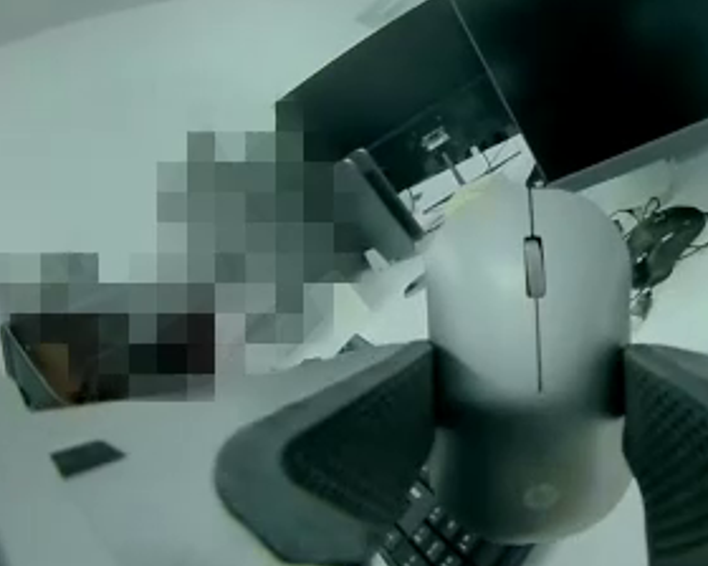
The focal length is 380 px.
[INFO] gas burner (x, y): can't see any gas burner
